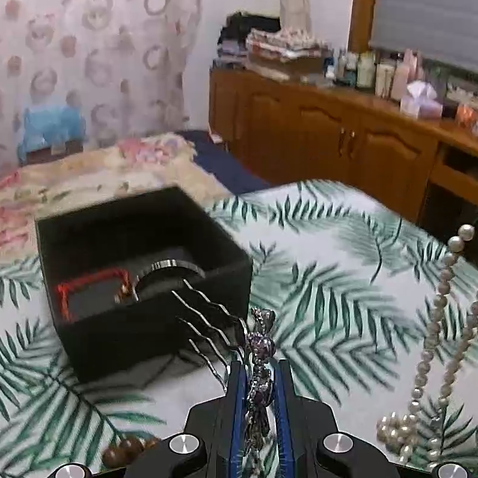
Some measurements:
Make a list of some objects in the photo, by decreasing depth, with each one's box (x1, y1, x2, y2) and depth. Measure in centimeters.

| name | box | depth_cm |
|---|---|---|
| wooden cabinet | [209, 70, 241, 150] | 195.8 |
| wooden cabinet | [235, 88, 304, 184] | 181.6 |
| blue tissue pack | [17, 106, 85, 164] | 158.1 |
| wooden cabinet | [296, 96, 354, 182] | 147.0 |
| wooden cabinet | [347, 115, 438, 221] | 125.3 |
| red bracelet | [56, 268, 132, 321] | 26.6 |
| black box | [36, 186, 252, 382] | 19.7 |

